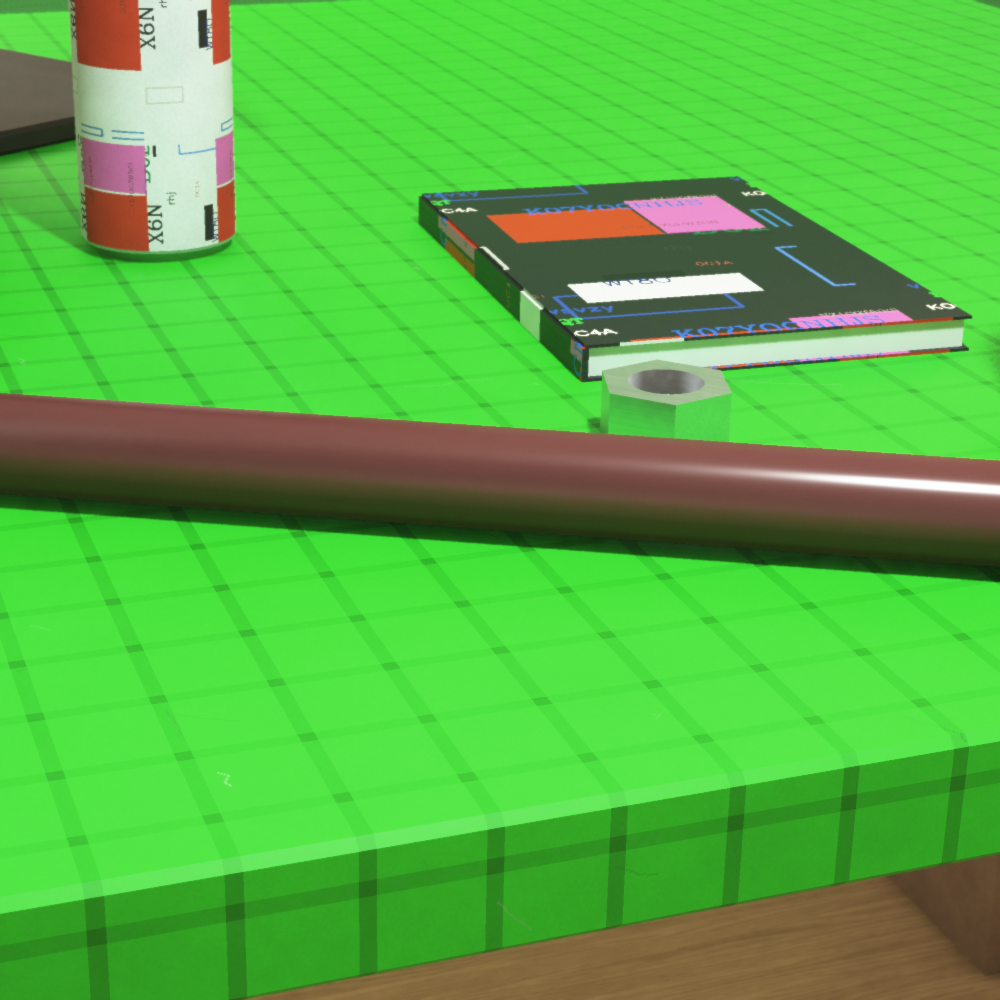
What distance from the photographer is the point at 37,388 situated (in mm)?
600

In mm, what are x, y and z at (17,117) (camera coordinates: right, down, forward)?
(-199, -158, 881)

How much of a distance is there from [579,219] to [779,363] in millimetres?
136

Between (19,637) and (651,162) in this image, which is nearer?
(19,637)

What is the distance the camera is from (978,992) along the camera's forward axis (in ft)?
5.950

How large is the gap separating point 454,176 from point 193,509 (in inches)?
13.87

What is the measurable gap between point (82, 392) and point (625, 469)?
182mm

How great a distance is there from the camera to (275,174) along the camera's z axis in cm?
84.0

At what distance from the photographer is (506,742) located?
1.360 feet

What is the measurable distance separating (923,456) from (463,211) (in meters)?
0.293

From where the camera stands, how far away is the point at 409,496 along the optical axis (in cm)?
49.9

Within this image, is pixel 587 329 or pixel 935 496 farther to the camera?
pixel 587 329

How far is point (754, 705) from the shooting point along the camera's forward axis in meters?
0.431

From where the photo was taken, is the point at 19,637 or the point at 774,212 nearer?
the point at 19,637

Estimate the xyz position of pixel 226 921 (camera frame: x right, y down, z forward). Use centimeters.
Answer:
(-4.8, 7.4, 37.6)

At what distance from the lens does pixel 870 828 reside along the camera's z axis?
420mm

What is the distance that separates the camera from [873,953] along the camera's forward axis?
6.116ft
